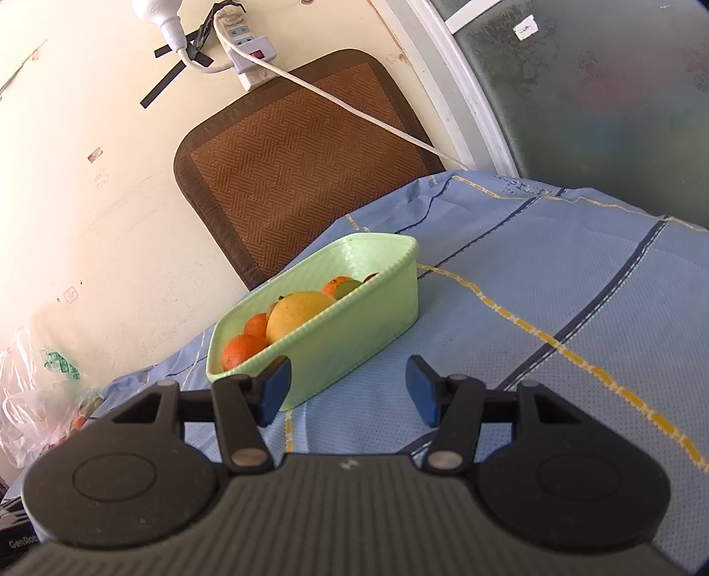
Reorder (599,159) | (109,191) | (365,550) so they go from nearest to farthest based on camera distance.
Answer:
(365,550)
(599,159)
(109,191)

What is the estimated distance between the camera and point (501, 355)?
0.526 ft

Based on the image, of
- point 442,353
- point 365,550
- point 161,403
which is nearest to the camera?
point 365,550

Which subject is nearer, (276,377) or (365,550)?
(365,550)

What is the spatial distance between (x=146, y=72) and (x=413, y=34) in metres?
0.452

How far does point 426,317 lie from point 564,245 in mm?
121

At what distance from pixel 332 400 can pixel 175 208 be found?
426mm

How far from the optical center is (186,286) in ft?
1.669

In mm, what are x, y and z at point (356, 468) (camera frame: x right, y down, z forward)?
(2, 34, 54)

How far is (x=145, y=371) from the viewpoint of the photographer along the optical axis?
1.713 ft

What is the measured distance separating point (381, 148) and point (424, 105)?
0.409ft

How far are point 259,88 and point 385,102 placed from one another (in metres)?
0.203

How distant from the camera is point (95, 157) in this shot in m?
0.413

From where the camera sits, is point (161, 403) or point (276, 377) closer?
point (161, 403)

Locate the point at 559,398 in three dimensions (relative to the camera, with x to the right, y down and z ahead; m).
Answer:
(0.057, 0.030, 0.072)

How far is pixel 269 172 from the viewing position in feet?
1.546

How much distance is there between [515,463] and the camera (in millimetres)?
50

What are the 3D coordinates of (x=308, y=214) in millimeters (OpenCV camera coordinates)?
(-60, -110, 500)

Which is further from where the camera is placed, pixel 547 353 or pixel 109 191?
pixel 109 191

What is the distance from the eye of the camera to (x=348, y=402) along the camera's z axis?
194 mm

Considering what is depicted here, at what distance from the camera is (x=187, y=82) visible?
1.367 feet

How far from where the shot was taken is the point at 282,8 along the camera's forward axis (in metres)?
0.410

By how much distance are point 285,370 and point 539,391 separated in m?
0.091
